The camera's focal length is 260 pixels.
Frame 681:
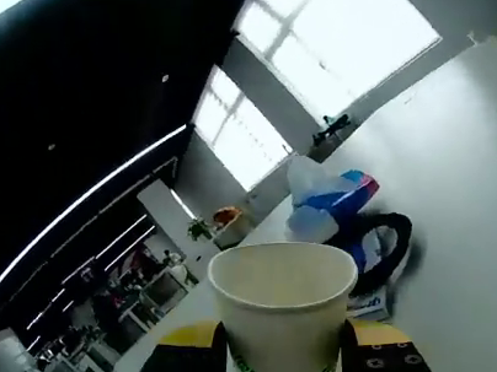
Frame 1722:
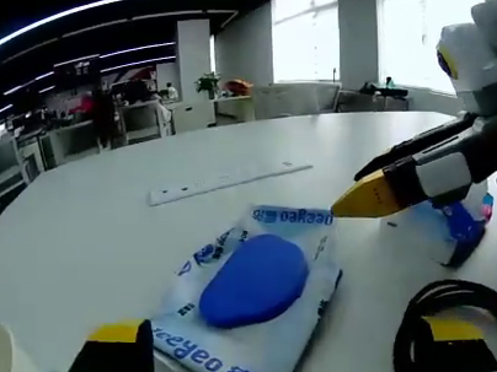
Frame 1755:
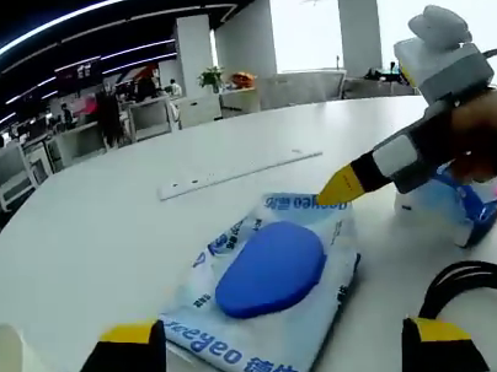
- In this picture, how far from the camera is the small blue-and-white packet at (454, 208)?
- 18.7 cm.
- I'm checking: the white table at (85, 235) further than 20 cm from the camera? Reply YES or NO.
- YES.
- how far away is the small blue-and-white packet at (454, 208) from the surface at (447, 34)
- 15.9 cm.
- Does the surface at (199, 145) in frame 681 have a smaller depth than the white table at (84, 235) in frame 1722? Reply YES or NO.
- NO.
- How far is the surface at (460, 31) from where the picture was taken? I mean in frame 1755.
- 11.0 cm.
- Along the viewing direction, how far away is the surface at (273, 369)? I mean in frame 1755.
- 11.7 cm.
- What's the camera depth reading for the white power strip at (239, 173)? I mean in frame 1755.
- 43.8 cm.
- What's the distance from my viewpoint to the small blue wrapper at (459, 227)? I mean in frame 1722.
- 18.4 cm.
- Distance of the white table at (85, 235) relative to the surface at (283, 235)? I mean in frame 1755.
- 29.6 cm.
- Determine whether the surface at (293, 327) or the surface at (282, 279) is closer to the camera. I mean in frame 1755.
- The surface at (293, 327).
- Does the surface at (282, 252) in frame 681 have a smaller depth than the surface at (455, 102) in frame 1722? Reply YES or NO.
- YES.
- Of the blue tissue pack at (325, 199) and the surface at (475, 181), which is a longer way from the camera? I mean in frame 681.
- The blue tissue pack at (325, 199).
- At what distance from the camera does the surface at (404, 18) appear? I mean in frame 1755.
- 183.2 cm.
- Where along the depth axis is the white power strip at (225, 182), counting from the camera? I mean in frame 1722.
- 44.5 cm.
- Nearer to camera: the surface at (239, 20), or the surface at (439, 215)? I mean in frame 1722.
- The surface at (439, 215).
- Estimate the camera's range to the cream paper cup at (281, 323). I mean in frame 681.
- 8.0 cm.
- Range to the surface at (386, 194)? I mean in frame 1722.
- 13.8 cm.
